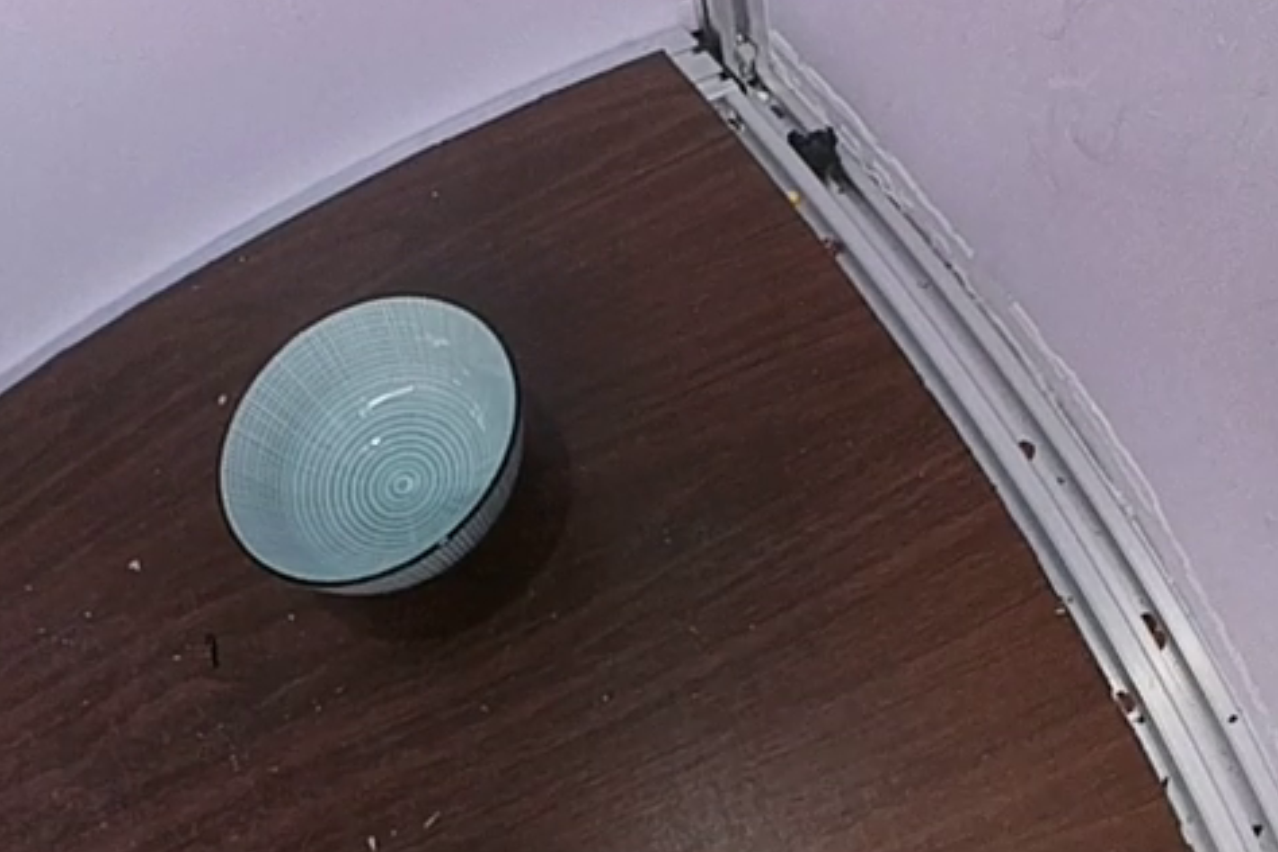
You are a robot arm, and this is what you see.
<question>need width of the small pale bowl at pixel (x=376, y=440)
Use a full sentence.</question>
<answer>In reality, the small pale bowl at pixel (x=376, y=440) is 4.3 in wide.</answer>
